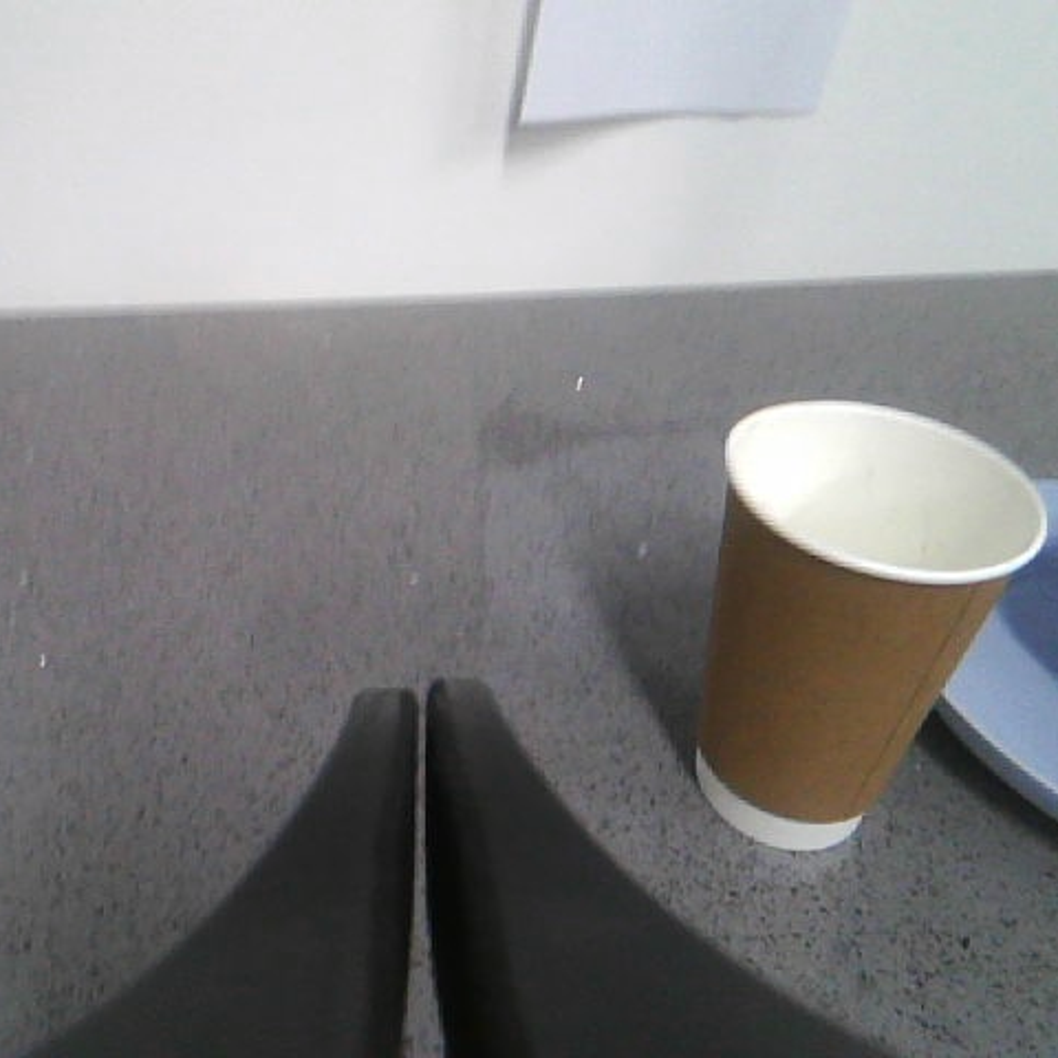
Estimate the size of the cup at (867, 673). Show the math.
Real span ≈ 14.0 cm
Edge pixels: (852, 833), (893, 411)
Span in the image = sqrt((893 - 852)^2 + (833 - 411)^2) = 424 px
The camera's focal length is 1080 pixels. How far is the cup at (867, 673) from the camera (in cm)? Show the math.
Distance = focal length * real span / span in the image = 1080 * 14.0 / 424 = 35.7 cm
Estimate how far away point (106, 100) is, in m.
0.608
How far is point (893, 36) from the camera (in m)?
0.648
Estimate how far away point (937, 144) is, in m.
0.695
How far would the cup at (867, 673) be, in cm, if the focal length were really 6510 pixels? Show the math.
Distance = focal length * real span / span in the image = 6510 * 14.0 / 424 = 215.0 cm
